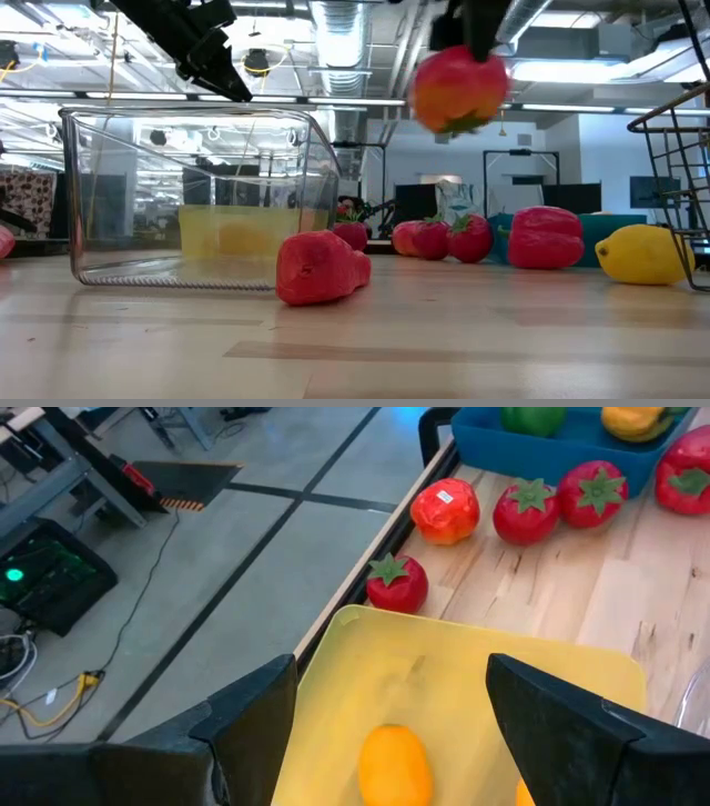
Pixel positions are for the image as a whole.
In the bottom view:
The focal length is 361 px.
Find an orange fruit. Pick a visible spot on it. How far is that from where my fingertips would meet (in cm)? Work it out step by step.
Where the fingertips would meet: pixel (392, 672), depth ≈ 11.0 cm
Orange fruit: pixel (395, 762), depth ≈ 27.4 cm
Ahead = object depth − fingertip depth = 27.4 − 11.0 = 16.4 cm
Right of the fingertips ≈ 1.8 cm
Down from the fingertips ≈ 9.8 cm
Straight-line distance = √(ahead² + right² + down²) = √(16.4² + 1.8² + 9.8²) = 19.2 cm
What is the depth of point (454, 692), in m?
0.345
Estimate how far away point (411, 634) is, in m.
0.358
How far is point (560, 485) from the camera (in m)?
0.393
